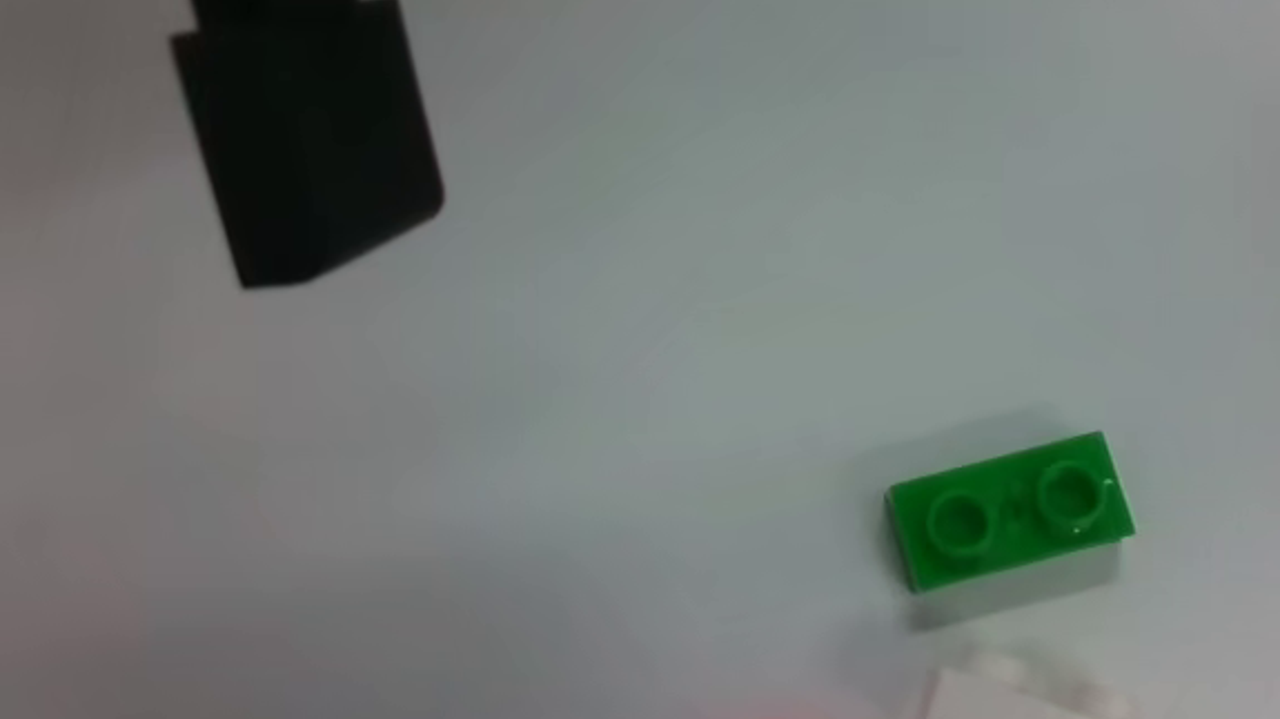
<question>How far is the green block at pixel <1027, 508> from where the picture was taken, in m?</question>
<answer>~0.19m.</answer>
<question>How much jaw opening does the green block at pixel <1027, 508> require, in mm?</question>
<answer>~15mm.</answer>
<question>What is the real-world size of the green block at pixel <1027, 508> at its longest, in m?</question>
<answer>~0.03m.</answer>
